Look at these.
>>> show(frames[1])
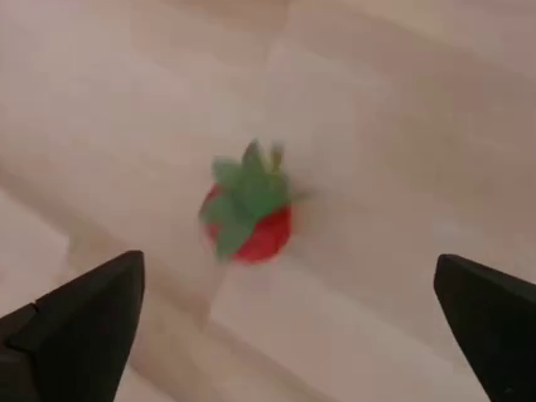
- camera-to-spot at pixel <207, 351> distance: 7 in
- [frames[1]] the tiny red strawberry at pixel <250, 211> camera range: 6 in
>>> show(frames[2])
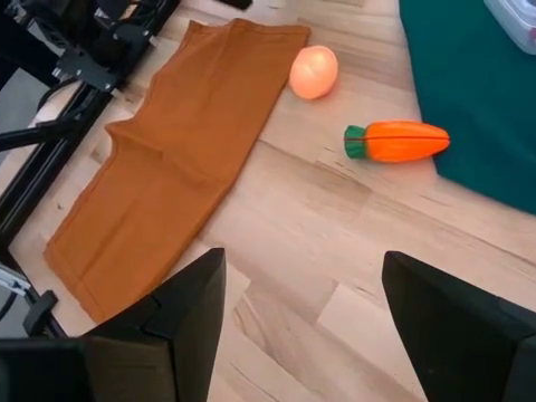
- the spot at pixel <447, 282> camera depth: 3 in
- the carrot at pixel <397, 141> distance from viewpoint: 13 in
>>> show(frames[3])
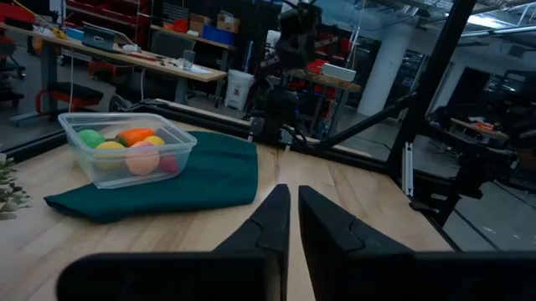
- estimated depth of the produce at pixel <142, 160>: 16 in
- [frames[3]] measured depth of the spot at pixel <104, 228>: 13 in
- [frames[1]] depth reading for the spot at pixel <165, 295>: 7 in
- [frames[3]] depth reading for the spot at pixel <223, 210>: 17 in
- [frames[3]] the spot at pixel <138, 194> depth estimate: 15 in
